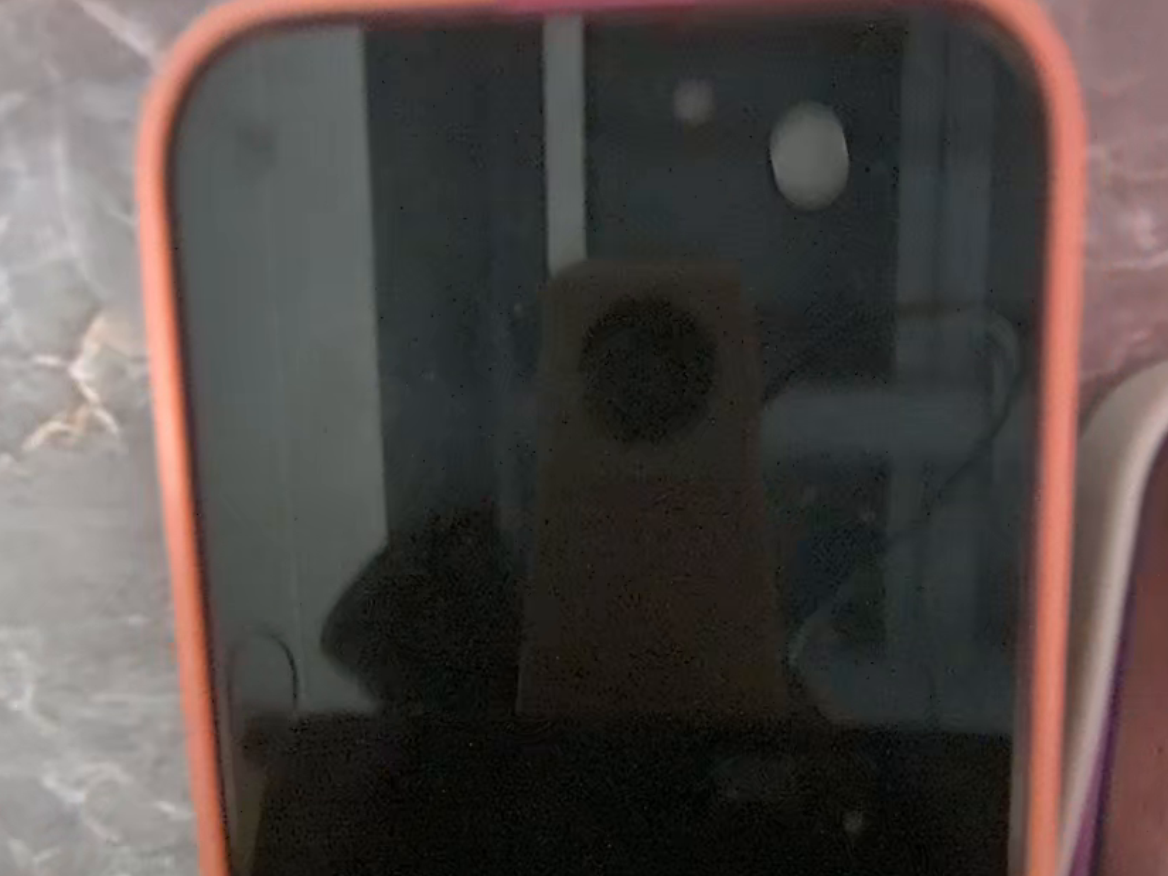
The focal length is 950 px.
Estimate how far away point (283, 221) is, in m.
0.080
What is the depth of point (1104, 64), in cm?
9.3
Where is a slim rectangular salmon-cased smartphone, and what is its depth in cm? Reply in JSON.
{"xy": [500, 229], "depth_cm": 8.0}
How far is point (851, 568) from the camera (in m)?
0.080
